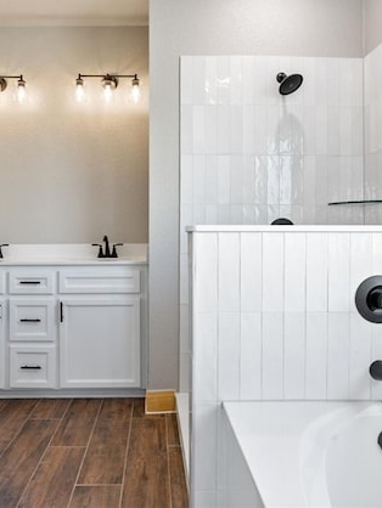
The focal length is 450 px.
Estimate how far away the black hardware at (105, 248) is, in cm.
335.2
